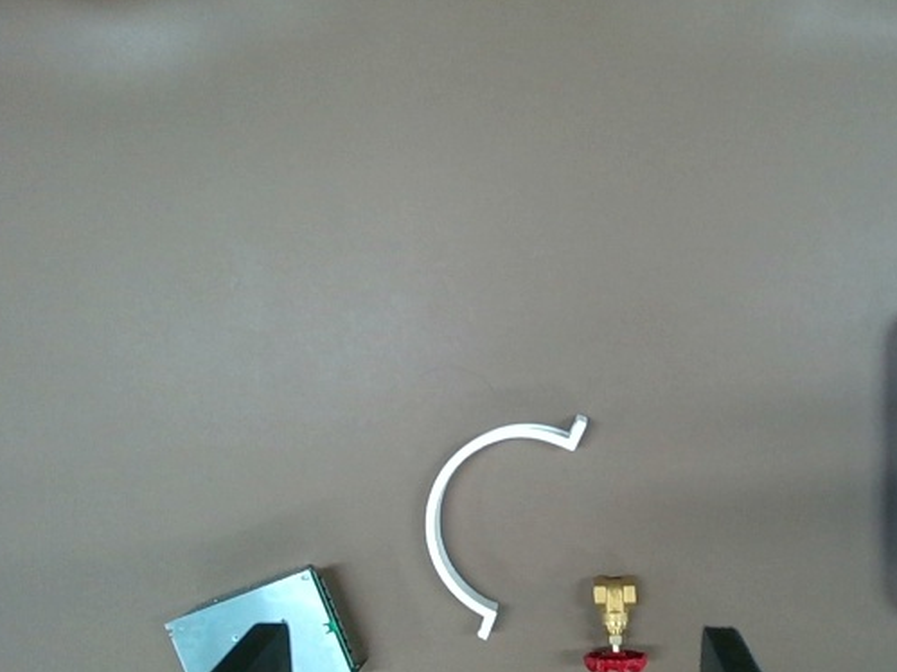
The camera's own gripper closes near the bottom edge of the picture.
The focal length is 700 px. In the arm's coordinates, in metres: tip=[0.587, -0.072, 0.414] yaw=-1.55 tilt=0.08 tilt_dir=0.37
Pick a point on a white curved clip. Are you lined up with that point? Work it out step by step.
White curved clip: pixel (556, 437)
Spot straight below the gripper: (541, 467)
Offset right in the picture ≈ 0.013 m
Offset up in the picture ≈ 0.026 m
Picture right, in the arm's axes = (cos(yaw), sin(yaw)) = (cos(-1.55), sin(-1.55)) = (0.021, -1.000)
Picture up, in the arm's axes = (-sin(yaw), cos(yaw)) = (1.000, 0.021)
Move = offset right * picture right + offset up * picture up = 0.013 * (0.021, -1.000) + 0.026 * (1.000, 0.021) = (0.026, -0.012) m
New position = tip + move = (0.587, -0.072) + (0.026, -0.012) = (0.613, -0.084) m
Distance to move = sqrt(0.026^2 + (-0.012)^2) = 0.029 m
Lined up (within 0.02 m)? 0.029 >= 0.02, so no
